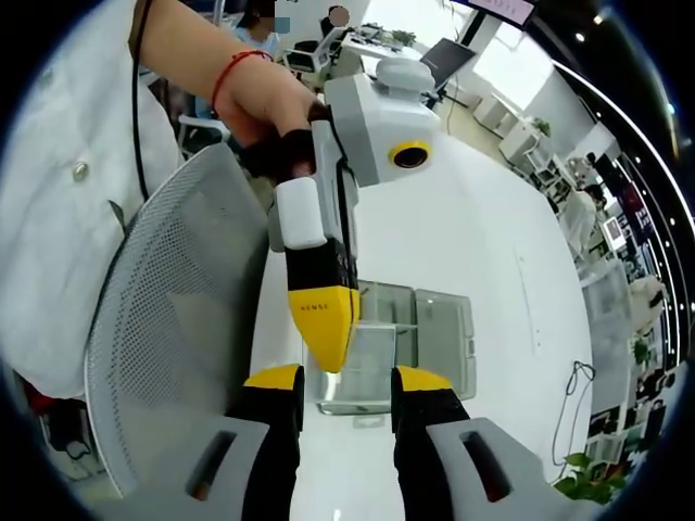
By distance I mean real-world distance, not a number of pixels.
> How far is pixel (400, 333) to pixel (455, 126)?
Just about 3509 millimeters.
> closest to cam between pixel (384, 419) and pixel (180, 283)?
That would be pixel (180, 283).
> Which is at a greater distance from the camera, pixel (522, 346) or pixel (467, 127)?
Pixel (467, 127) is the farther one.
> depth from camera for pixel (484, 176)
It's 616 millimeters away.
